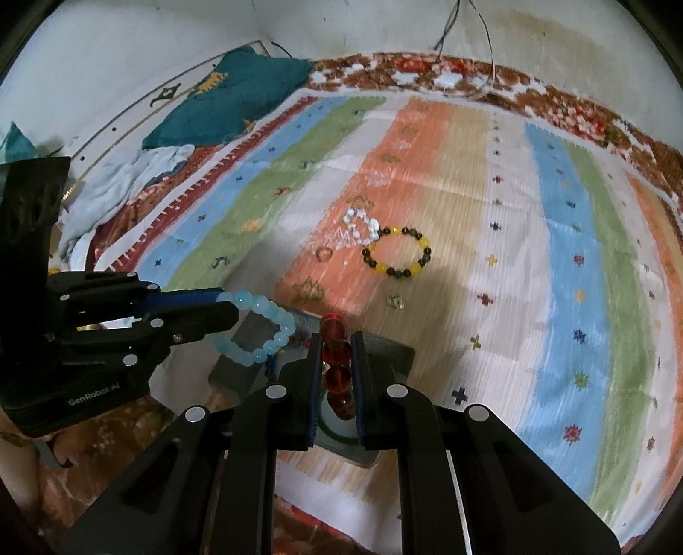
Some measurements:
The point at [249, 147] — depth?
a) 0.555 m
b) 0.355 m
a) 0.555 m
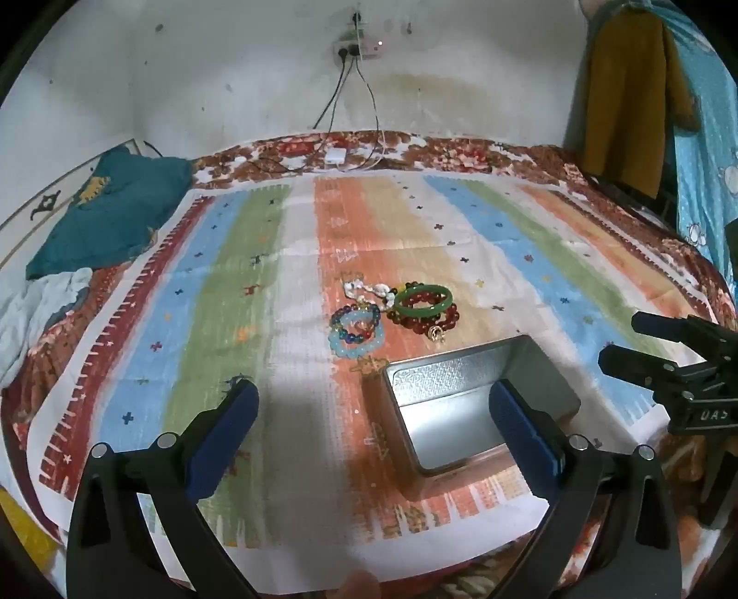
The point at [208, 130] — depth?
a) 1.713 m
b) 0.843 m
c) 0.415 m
b) 0.843 m
